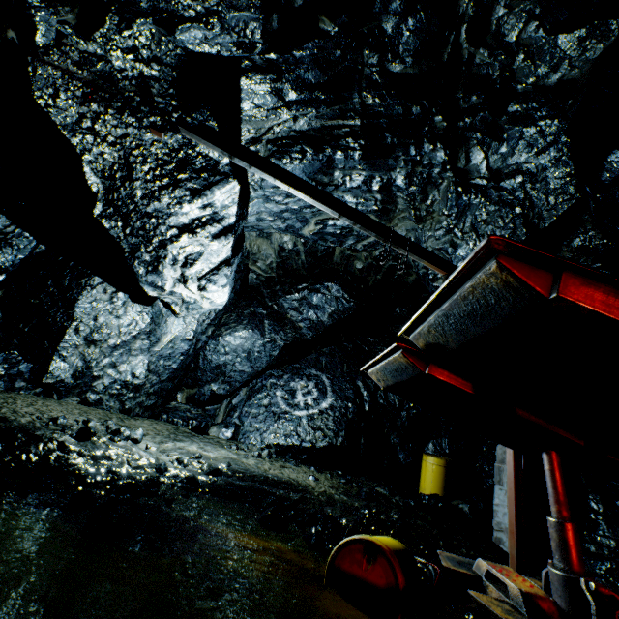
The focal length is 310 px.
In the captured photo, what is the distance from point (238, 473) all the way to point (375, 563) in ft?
11.6

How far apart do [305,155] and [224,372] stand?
726 cm

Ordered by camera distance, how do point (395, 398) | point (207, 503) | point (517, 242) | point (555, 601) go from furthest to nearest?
1. point (395, 398)
2. point (207, 503)
3. point (555, 601)
4. point (517, 242)

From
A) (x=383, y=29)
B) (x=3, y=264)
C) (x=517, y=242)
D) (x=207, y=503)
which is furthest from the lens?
(x=3, y=264)

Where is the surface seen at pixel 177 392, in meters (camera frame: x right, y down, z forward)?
(-4.21, 2.63, 9.86)

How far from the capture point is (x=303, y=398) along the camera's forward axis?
9.98 metres

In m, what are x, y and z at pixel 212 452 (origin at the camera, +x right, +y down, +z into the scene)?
(-2.18, 3.19, 6.93)

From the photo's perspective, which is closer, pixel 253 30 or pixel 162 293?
pixel 253 30

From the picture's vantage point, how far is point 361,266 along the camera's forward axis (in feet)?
33.3

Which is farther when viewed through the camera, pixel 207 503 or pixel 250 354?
pixel 250 354

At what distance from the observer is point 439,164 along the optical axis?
17.9 feet

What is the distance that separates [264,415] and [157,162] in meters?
7.76

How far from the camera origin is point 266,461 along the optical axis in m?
7.40

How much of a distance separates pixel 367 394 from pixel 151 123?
9032 mm

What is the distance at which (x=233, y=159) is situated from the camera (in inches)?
150

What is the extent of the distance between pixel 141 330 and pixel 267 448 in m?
4.76

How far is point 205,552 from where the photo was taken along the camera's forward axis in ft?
10.3

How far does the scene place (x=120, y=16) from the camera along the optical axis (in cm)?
244

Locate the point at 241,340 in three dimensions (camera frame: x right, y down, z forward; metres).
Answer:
(-2.21, 1.02, 10.03)

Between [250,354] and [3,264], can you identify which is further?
[250,354]

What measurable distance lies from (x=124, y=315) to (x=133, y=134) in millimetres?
5285

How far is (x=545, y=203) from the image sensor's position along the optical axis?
4.89 meters

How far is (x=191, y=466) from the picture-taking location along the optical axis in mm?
5773
